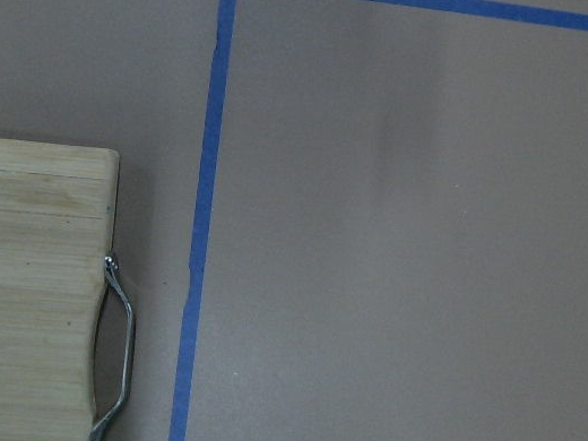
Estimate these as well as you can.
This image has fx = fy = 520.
Give me the range from the camera to pixel <320, 174>. I need it in m. A rough figure will do.
=> Roughly 0.33 m
Pixel <154, 250> — depth in m? A rough figure will do.
=> Roughly 0.32 m
Distance between pixel <553, 389> and pixel <320, 174> please
I need it in m. A rough figure will do.
=> Roughly 0.21 m
does pixel <40, 52> exceed 0.74 m in distance from the camera
Write 1 for yes and 0 for no.
=> 0
Is pixel <553, 389> nearer than 0.76 m to the camera or not? Write 1 for yes and 0 for no.
=> 1
